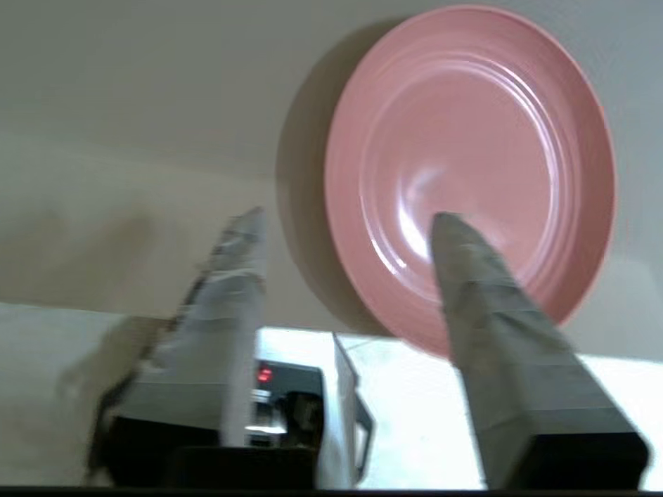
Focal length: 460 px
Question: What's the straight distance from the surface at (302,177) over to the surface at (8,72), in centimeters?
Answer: approximately 14.3 centimeters

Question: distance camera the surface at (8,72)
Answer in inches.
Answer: approximately 7.7 inches

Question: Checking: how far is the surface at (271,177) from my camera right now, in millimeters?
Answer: approximately 243 millimeters

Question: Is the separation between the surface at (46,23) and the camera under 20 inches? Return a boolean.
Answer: true

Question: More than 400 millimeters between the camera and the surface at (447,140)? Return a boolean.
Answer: false

